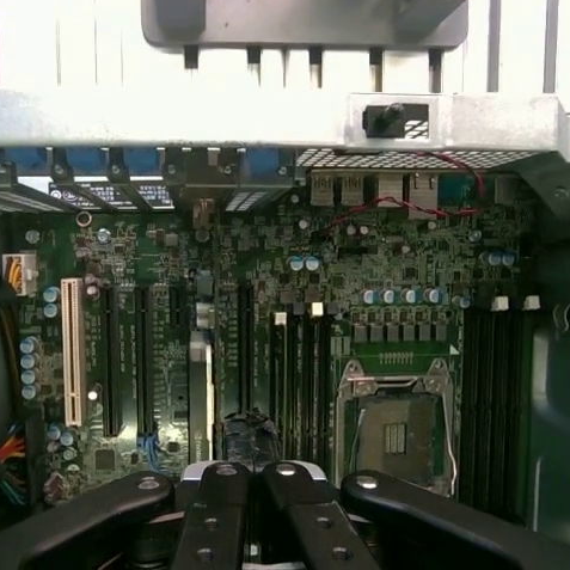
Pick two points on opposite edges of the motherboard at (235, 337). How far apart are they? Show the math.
Physical size ≈ 27.2 cm
Opposite edges: (22, 341), (464, 333)
Size in the image = √((464 - 22)² + (341 - 333)²) = 442 px
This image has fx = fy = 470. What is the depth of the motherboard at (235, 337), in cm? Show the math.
Depth = focal length × physical size / size in the image = 470 × 27.2 / 442 = 28.9 cm
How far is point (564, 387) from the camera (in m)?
0.281
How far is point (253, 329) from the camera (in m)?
0.287
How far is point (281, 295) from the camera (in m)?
0.286
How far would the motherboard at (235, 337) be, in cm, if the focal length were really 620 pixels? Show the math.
Depth = focal length × physical size / size in the image = 620 × 27.2 / 442 = 38.2 cm
